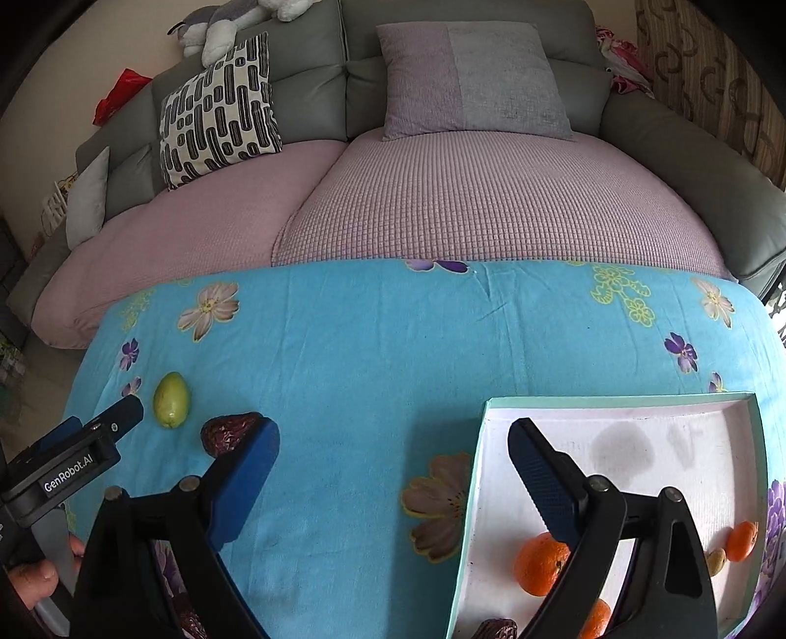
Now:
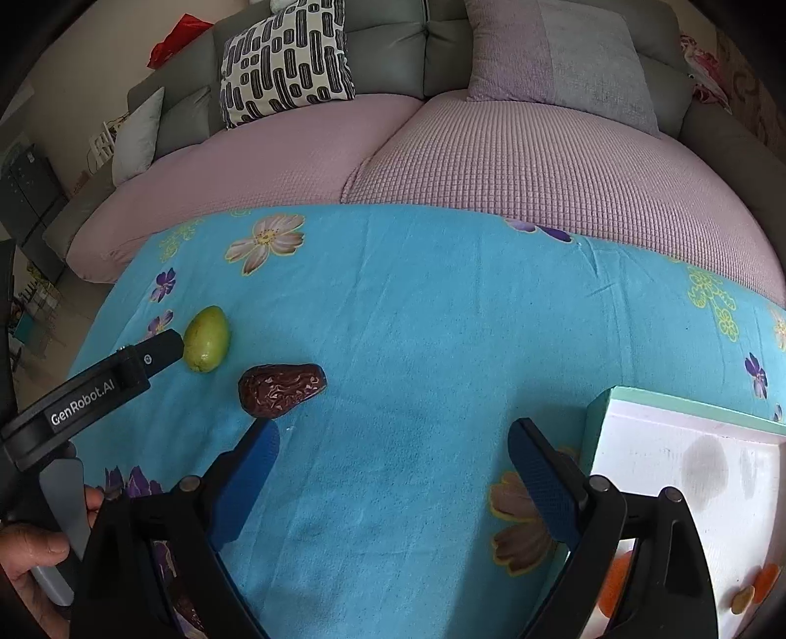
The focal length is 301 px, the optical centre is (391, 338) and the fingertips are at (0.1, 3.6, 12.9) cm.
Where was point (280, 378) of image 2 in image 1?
[230, 426]
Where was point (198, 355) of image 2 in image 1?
[166, 414]
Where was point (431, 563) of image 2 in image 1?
[363, 557]
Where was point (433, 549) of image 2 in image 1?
[363, 545]
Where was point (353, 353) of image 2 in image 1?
[284, 399]
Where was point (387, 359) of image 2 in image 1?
[310, 401]
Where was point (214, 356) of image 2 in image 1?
[179, 414]
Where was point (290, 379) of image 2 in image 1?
[238, 425]
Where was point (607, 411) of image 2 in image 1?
[483, 421]
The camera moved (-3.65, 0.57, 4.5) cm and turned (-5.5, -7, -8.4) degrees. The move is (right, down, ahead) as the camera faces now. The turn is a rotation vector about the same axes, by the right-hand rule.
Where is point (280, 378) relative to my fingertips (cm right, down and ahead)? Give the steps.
Match in image 1: (230, 426)
Lens distortion: too large to triangulate
Estimated depth: about 16.5 cm
Right of the camera: about -6.4 cm
Down from the camera: about 2.3 cm
From the fingertips = (right, down, depth) - fingertips = (-6.4, 2.3, 16.5) - (0.1, 3.6, 12.9) = (-6.5, -1.3, 3.6) cm
Would the fingertips close on that exact spot? no
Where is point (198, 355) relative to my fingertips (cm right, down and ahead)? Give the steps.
Match in image 1: (166, 414)
Lens distortion: too large to triangulate
Estimated depth: about 18.7 cm
Right of the camera: about -14.1 cm
Down from the camera: about 1.2 cm
From the fingertips = (right, down, depth) - fingertips = (-14.1, 1.2, 18.7) - (0.1, 3.6, 12.9) = (-14.2, -2.4, 5.8) cm
Would the fingertips close on that exact spot? no
